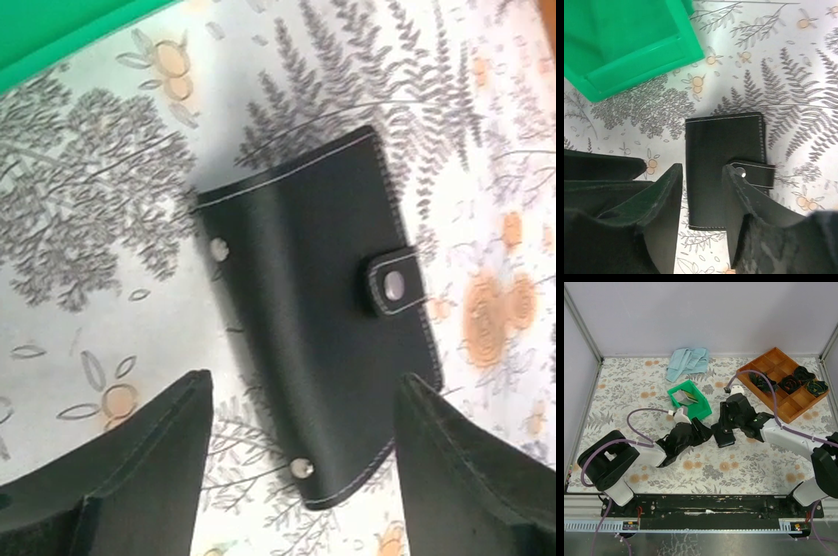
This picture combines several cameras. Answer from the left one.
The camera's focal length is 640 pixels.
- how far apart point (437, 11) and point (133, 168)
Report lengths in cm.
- roughly 17.9 centimeters
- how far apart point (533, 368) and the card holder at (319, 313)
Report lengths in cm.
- roughly 19.4 centimeters
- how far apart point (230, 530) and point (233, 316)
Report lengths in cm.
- roughly 6.5 centimeters
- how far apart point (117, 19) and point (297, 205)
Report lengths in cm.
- roughly 7.4 centimeters
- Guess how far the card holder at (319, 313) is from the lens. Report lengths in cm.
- Looks like 19.6 centimeters.
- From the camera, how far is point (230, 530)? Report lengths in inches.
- 7.5 inches, roughly.
